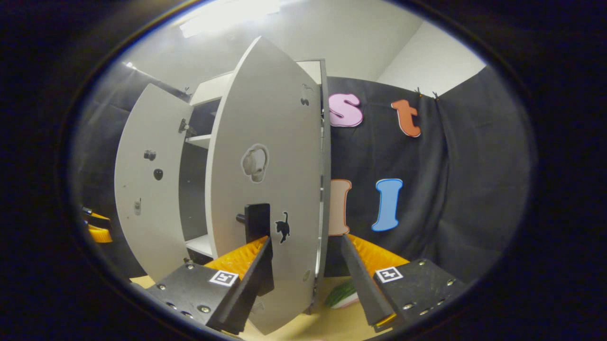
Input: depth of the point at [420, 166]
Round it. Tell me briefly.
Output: Around 26 inches.
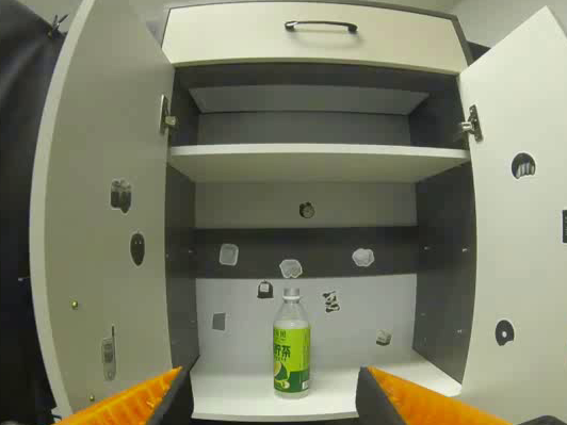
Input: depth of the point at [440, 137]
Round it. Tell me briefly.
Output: Around 22 inches.
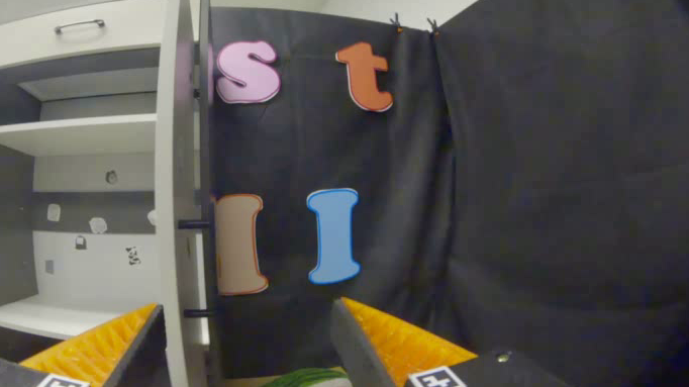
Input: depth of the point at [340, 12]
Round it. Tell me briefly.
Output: Around 74 inches.
